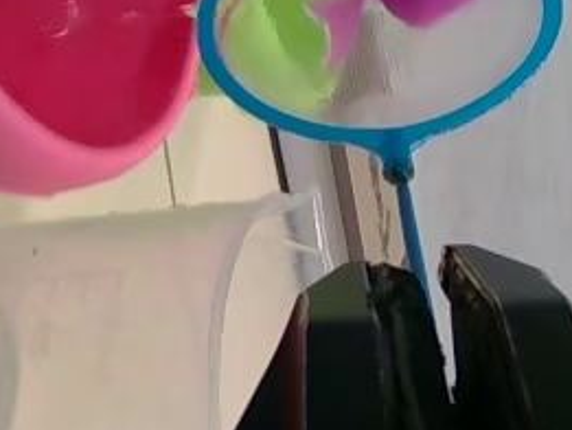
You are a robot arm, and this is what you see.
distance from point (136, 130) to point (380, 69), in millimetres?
Roughly 55 millimetres
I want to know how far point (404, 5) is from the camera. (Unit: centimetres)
Roughly 18.5 centimetres
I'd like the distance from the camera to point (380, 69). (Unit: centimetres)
Roughly 17.9 centimetres
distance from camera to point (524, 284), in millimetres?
Roughly 76 millimetres
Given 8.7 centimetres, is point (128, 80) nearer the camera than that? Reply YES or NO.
NO
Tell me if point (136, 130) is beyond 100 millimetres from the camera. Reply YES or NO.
YES
